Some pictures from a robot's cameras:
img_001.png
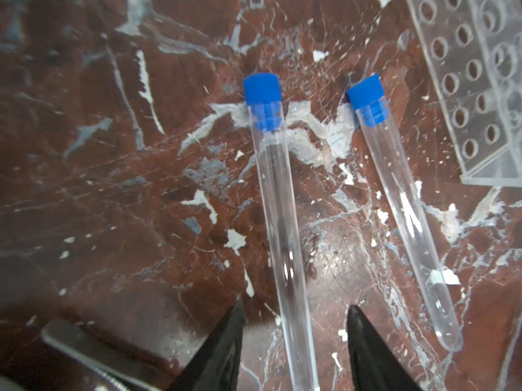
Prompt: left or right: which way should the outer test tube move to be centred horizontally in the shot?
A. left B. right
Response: A. left

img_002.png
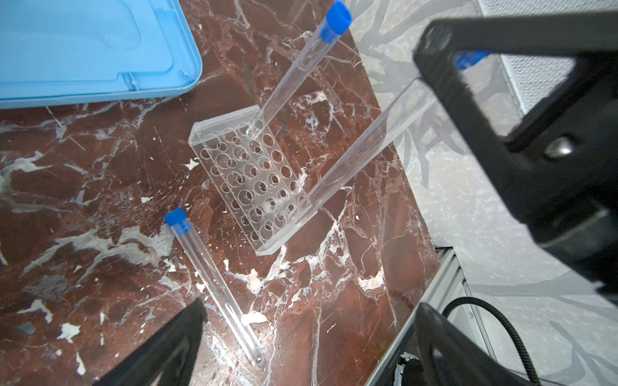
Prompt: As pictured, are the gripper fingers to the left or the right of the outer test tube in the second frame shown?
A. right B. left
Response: A. right

